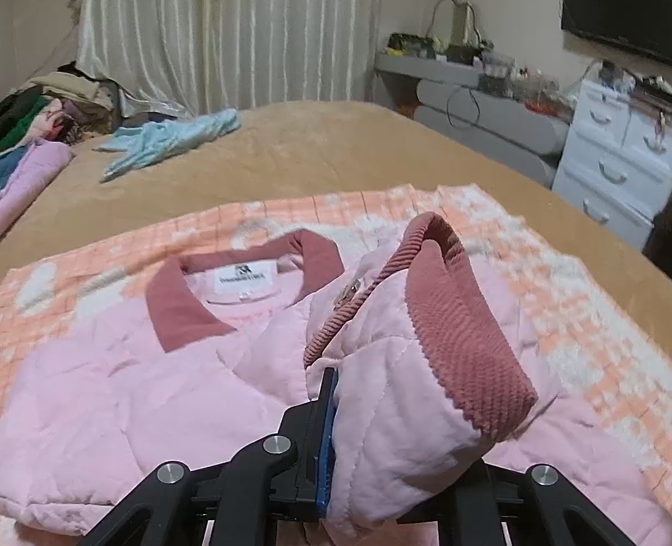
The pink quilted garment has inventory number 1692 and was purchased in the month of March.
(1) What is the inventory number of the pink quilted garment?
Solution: The inventory number of the pink quilted garment is 1692.
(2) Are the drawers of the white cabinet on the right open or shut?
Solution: They are shut.
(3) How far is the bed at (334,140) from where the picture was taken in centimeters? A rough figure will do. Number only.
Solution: 94
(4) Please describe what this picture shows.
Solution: A black gripper is grasping part of a pink quilted garment with darker pink corduroy trim, in a room with curtains, a pile of clothes and a white set of drawers.
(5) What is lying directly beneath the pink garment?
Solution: An orange and white patterned cloth lies beneath the pink garment.
